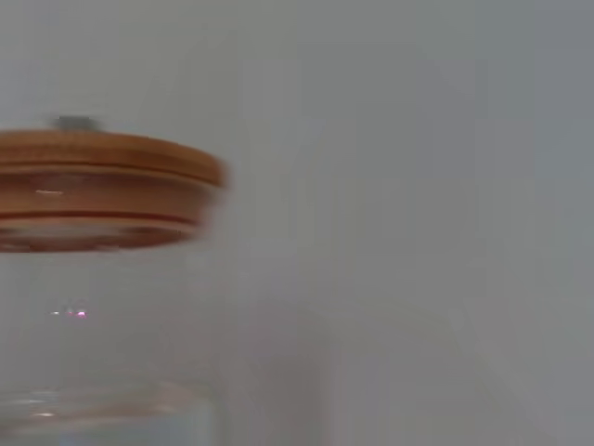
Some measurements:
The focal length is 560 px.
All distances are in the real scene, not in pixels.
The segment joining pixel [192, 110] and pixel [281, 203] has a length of 3.0 inches.
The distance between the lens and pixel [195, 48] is 13.3 inches.
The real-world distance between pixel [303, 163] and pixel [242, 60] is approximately 2.9 inches.
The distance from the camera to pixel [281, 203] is 12.7 inches.
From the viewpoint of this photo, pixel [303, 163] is 12.8 inches away.
